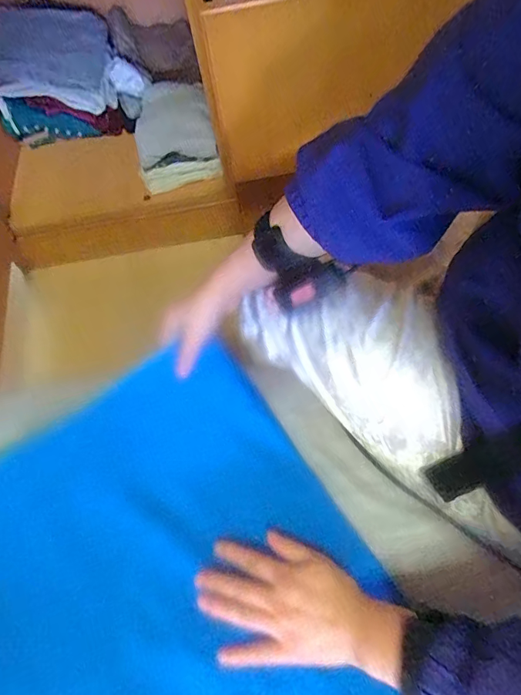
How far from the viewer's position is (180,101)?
1063 millimetres

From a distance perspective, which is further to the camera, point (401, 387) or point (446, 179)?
point (401, 387)

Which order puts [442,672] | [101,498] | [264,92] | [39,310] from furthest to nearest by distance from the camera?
[39,310]
[264,92]
[101,498]
[442,672]

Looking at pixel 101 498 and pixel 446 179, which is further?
pixel 101 498

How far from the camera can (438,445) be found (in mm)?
396

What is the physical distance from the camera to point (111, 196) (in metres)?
1.26

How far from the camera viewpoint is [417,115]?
309mm

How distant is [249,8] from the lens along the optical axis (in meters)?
0.46

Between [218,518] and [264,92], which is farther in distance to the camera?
[264,92]

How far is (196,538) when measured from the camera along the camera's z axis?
47.1cm

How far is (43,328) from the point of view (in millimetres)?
952

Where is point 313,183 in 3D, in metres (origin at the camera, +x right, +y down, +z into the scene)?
(0.044, -0.137, 0.368)

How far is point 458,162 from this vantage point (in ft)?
1.05

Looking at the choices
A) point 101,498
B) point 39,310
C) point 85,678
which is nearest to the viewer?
point 85,678

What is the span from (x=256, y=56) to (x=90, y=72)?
2.114 ft

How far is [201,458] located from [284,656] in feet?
0.68

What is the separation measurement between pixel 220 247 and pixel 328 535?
793 millimetres

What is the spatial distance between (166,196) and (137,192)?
0.32 metres

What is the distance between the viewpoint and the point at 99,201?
126.2 centimetres

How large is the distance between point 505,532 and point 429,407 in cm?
13.2

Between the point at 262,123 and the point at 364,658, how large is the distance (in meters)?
0.61

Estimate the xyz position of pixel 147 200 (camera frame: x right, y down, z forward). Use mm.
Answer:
(-261, -339, 1011)

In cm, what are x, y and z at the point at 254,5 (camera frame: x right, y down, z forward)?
(-0.6, -35.9, 45.9)
